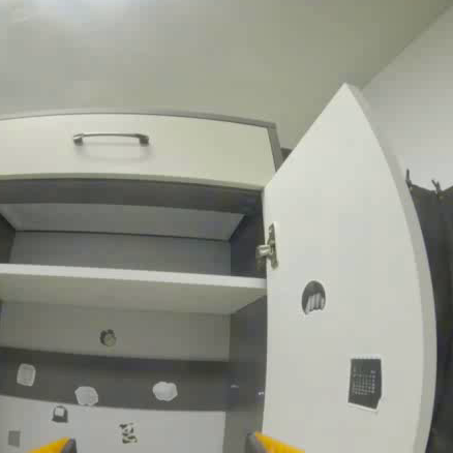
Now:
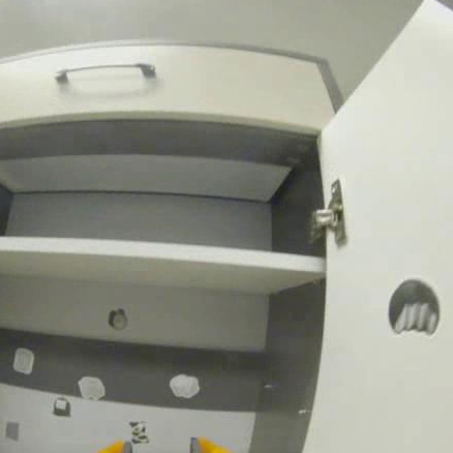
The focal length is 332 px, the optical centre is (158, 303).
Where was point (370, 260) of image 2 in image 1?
[292, 275]
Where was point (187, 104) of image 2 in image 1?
[170, 171]
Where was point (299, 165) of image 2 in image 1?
[250, 213]
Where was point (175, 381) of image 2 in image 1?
[157, 387]
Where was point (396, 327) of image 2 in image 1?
[306, 310]
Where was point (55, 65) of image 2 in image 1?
[70, 127]
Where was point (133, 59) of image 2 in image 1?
[132, 128]
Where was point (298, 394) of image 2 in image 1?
[255, 386]
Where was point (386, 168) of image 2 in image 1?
[300, 215]
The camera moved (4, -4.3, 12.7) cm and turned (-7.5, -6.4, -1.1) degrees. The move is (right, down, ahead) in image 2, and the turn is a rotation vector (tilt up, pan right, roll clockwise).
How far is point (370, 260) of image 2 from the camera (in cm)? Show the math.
Same point in image 1: (292, 275)
Lens distortion: too large to triangulate
Estimated depth ≈ 20.5 cm
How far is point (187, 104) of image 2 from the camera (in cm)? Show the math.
Same point in image 1: (170, 171)
Lens distortion: too large to triangulate
Estimated depth ≈ 28.2 cm
